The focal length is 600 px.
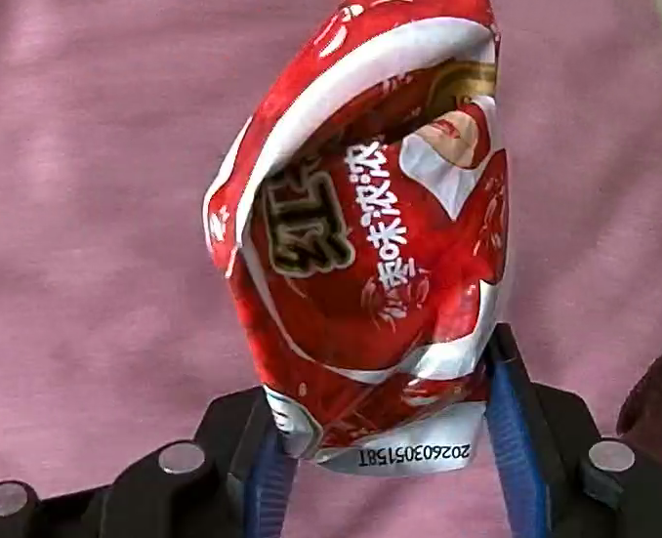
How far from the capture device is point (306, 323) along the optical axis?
8.9cm

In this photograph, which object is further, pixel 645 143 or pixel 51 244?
pixel 645 143

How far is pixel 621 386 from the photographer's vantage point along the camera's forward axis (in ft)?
0.71

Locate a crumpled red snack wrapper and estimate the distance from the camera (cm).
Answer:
(375, 227), 8.7 cm

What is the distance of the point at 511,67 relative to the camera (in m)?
0.19

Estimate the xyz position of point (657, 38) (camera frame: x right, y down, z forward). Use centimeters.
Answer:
(13.9, -9.7, 21.6)

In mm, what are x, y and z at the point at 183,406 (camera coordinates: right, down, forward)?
(-44, 41, 172)

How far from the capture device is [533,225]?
199mm

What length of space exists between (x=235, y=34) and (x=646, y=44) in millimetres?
170

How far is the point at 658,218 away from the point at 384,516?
15.8cm

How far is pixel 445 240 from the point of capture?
0.292ft

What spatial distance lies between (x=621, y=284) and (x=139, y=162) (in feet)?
0.58

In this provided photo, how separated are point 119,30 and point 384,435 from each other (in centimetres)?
13.2

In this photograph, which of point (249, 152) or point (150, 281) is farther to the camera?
point (150, 281)

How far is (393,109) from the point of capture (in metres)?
0.08

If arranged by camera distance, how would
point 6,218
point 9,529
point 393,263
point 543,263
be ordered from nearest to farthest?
point 9,529
point 393,263
point 6,218
point 543,263

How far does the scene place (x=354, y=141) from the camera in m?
0.08

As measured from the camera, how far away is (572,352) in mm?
209
